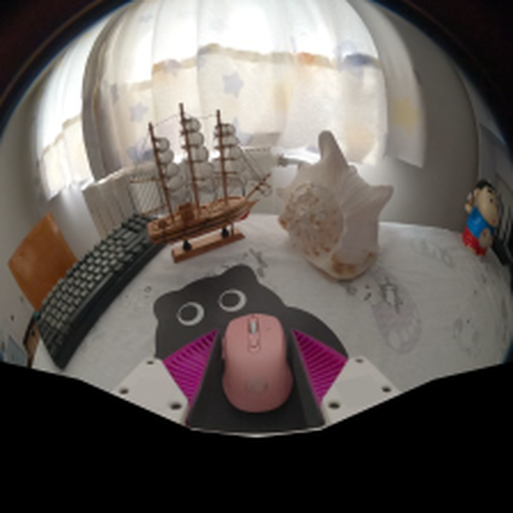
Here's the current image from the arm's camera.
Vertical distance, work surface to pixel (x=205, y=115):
23.8 centimetres
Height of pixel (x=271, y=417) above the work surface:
0.0 centimetres
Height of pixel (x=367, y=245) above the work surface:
4.6 centimetres
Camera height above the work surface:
21.3 centimetres
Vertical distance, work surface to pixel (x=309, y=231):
4.9 centimetres
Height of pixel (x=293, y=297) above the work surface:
0.0 centimetres
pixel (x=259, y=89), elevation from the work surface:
31.3 centimetres
